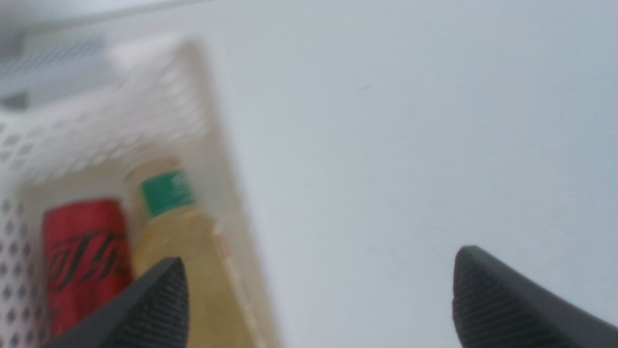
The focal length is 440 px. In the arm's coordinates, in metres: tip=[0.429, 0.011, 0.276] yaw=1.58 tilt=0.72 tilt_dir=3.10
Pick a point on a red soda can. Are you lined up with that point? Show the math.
Red soda can: at (82, 256)
Spot straight below the gripper: (311, 311)
Gap right in the image ≈ -0.145 m
Gap up in the image ≈ 0.037 m
Image right, in the arm's axes = (cos(yaw), sin(yaw)) = (cos(1.58), sin(1.58)) = (-0.009, 1.000)
Image up, in the arm's axes = (-sin(yaw), cos(yaw)) = (-1.000, -0.009)
Move = gap right × image right + gap up × image up = -0.145 × (-0.009, 1.000) + 0.037 × (-1.000, -0.009) = (-0.036, -0.145) m
Target = tip + move = (0.429, 0.011) + (-0.036, -0.145) = (0.393, -0.134) m
Distance to move = √((-0.036)² + (-0.145)²) = 0.149 m
Lined up (within 0.02 m)? 0.149 ≥ 0.02, so no
